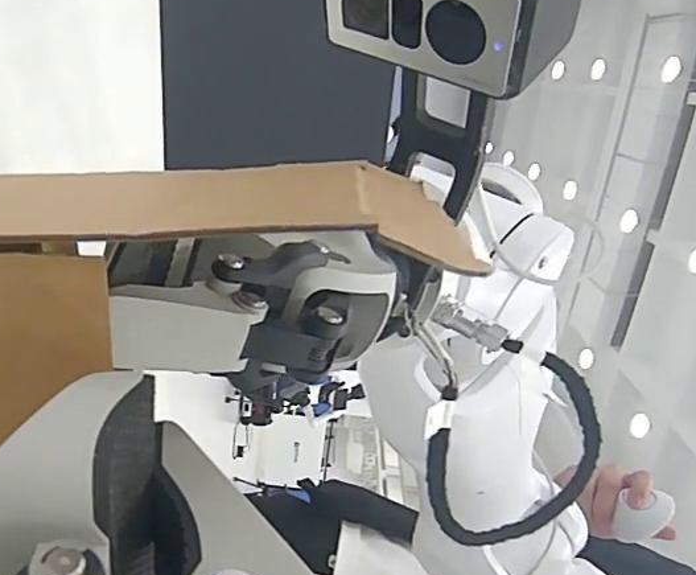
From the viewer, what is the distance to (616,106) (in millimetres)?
7710

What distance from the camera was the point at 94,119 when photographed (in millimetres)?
403

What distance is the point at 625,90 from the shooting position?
767.0cm

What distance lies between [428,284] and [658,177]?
7753mm

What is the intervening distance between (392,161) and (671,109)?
25.802ft

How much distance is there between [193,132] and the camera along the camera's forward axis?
1.094 metres

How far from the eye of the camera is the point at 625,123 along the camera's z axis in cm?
764.4

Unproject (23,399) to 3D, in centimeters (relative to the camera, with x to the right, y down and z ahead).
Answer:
(-6.1, 2.0, 11.0)

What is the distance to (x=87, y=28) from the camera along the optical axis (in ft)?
1.286

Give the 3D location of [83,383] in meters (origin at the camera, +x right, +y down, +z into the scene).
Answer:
(-0.045, 0.015, 0.104)

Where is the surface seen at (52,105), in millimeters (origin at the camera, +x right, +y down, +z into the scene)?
(-157, -103, 342)

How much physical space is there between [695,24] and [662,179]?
1.398 meters

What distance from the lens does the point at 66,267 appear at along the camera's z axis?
0.105 m

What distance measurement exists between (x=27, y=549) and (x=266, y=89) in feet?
3.497

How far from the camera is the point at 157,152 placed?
55.3 cm

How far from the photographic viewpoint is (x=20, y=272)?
0.103 m

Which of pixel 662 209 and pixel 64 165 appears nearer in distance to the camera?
pixel 64 165

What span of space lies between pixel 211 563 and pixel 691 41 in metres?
8.211

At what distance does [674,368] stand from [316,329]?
761.6cm
